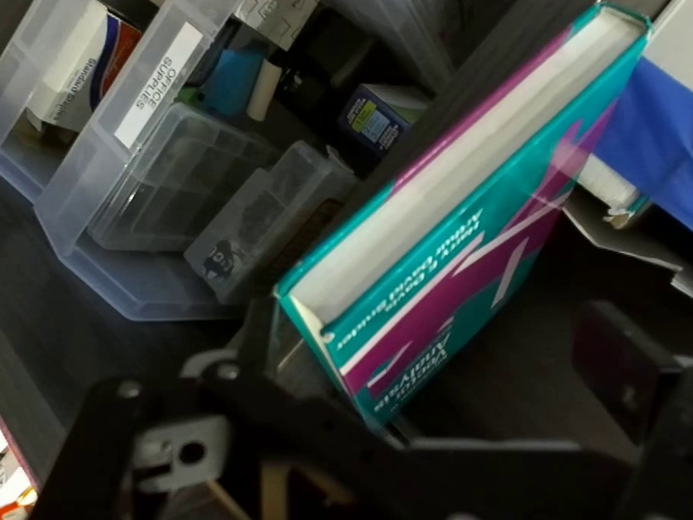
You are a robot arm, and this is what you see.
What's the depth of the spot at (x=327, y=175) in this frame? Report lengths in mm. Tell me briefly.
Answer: Relative to the camera, the spot at (x=327, y=175) sits at a depth of 378mm.
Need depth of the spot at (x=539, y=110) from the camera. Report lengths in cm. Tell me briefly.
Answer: From where the picture was taken, the spot at (x=539, y=110) is about 17.9cm away.
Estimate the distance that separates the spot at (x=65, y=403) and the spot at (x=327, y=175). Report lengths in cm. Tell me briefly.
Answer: Measured in 3D, the distance from the spot at (x=65, y=403) to the spot at (x=327, y=175) is 21.0cm.
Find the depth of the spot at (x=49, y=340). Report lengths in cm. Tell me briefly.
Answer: From where the picture was taken, the spot at (x=49, y=340) is about 28.9cm away.
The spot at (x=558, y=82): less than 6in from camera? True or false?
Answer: False.
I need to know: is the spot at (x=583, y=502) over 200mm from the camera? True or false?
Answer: False.
